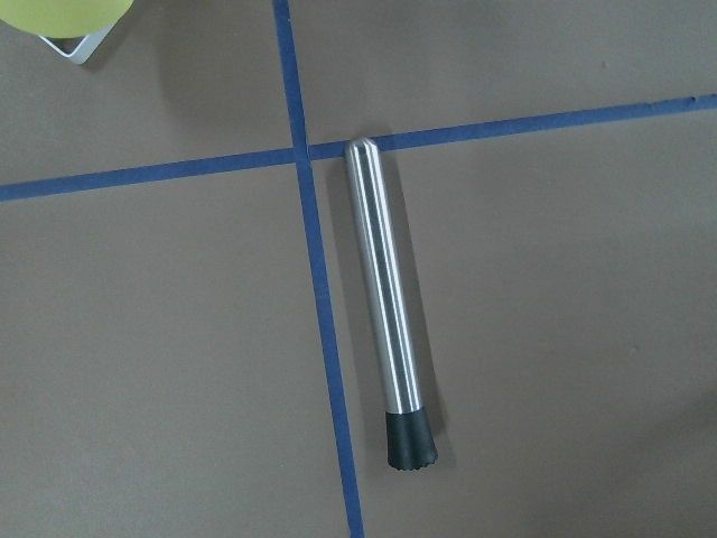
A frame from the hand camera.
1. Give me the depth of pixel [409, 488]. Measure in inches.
Estimated at 13.9 in.
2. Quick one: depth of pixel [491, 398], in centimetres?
It's about 35.4 cm away.
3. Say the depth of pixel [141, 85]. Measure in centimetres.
About 32.9 cm.
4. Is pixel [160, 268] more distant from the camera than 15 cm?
Yes
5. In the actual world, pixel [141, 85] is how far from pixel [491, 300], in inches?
Around 10.5 in.
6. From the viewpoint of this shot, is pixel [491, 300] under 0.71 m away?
Yes
